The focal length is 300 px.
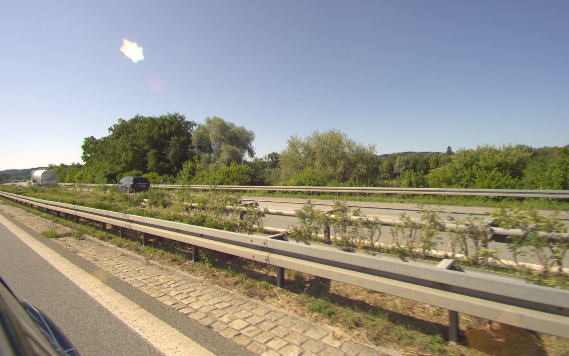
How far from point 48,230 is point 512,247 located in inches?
474

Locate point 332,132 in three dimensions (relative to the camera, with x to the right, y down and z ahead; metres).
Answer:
(6.68, -5.51, 37.41)

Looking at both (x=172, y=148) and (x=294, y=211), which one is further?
(x=172, y=148)

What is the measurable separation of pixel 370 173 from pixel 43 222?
29.6 m

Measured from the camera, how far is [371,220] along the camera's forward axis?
3859mm

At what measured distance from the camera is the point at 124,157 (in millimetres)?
56154

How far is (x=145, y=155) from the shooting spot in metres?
59.1

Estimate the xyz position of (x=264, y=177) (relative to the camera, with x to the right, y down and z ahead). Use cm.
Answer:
(-175, 3, 3374)

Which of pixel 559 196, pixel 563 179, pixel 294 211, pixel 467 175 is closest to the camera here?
pixel 294 211

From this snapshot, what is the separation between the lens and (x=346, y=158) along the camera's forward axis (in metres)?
33.7

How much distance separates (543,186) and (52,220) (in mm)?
21699

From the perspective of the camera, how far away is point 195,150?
55635 millimetres

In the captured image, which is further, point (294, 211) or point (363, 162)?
point (363, 162)

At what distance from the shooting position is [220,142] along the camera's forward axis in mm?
55089

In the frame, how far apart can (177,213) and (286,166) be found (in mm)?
30501

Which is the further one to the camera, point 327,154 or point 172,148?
point 172,148

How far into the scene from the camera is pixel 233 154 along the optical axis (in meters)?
51.5

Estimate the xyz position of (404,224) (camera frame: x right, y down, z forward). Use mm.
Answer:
(1559, 573, 3703)

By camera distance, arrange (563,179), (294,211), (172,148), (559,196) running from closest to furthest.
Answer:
1. (294,211)
2. (559,196)
3. (563,179)
4. (172,148)

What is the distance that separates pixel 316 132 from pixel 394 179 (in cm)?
1029

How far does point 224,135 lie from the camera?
5661cm

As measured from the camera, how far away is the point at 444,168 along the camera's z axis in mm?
22828

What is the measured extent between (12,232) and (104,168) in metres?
53.9
